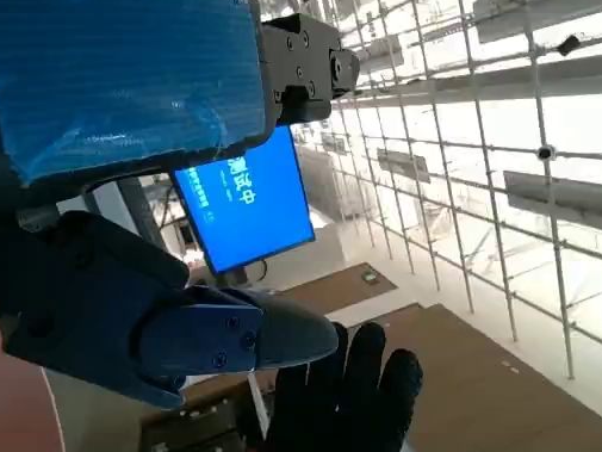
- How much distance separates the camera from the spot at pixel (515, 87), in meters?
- about 2.848 m
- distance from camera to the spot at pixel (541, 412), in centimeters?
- about 244.1 cm
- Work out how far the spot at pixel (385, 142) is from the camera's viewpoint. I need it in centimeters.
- about 453.2 cm
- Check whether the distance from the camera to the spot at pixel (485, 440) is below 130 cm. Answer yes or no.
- no
